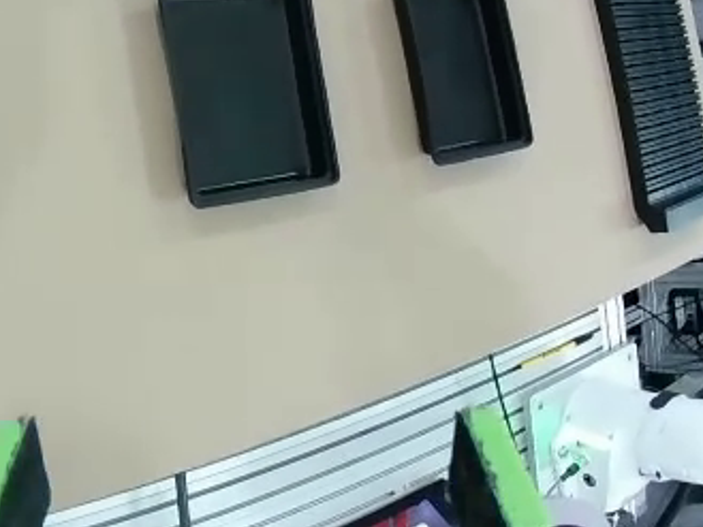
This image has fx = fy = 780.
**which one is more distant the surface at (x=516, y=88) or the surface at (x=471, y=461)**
the surface at (x=516, y=88)

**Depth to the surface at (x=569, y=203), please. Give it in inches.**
34 inches

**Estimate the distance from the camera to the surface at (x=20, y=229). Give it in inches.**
21 inches

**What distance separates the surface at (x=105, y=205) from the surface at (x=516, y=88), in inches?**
17 inches

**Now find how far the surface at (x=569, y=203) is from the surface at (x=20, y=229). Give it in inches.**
24 inches

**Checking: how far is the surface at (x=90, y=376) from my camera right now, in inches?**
22 inches

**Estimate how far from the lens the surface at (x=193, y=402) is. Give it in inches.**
24 inches

